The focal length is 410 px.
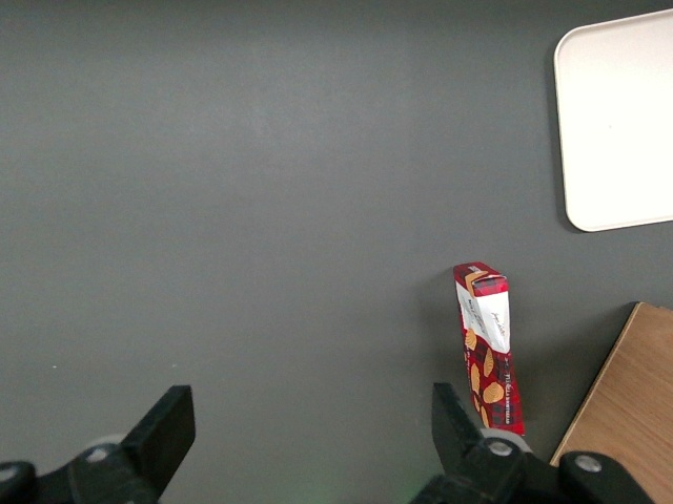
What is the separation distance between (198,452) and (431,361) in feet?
1.326

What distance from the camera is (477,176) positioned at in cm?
56.5

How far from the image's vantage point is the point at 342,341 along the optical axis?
615 mm

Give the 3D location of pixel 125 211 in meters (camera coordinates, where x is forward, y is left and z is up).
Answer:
(0.606, 0.319, 0.069)

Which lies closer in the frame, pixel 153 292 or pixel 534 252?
pixel 534 252

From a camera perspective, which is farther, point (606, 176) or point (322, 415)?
point (322, 415)

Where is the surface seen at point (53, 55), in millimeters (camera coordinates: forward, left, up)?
(580, 409, 290)

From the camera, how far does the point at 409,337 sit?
607mm

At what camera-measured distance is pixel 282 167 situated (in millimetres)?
581

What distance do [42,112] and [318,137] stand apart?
0.408 m

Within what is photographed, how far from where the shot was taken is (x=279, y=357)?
625mm

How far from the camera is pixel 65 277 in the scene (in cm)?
62.9

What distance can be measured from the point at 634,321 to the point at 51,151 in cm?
87.6

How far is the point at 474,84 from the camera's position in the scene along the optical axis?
54.9 centimetres

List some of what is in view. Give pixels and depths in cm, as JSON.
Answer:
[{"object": "box", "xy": [490, 345], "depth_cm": 51.2}]

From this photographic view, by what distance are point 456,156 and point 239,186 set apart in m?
0.311

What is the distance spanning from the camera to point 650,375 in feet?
1.654

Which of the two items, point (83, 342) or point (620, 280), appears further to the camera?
point (83, 342)
